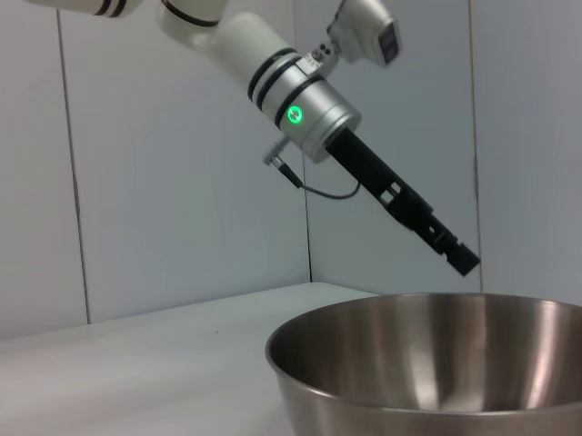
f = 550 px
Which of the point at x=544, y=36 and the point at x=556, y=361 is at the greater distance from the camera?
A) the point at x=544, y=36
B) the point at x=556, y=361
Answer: A) the point at x=544, y=36
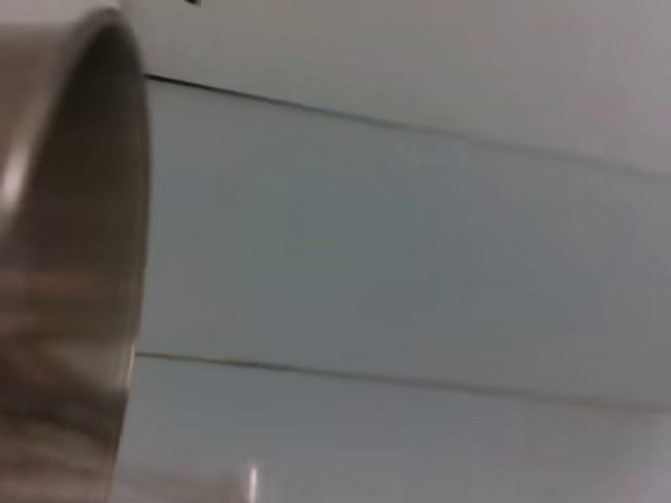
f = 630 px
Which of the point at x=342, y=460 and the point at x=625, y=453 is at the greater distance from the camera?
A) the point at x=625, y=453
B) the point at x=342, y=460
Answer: A) the point at x=625, y=453
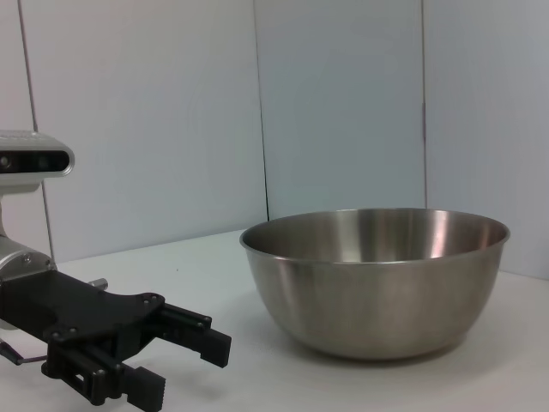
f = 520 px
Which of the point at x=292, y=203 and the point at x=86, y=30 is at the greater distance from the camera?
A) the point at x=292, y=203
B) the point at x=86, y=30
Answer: A) the point at x=292, y=203
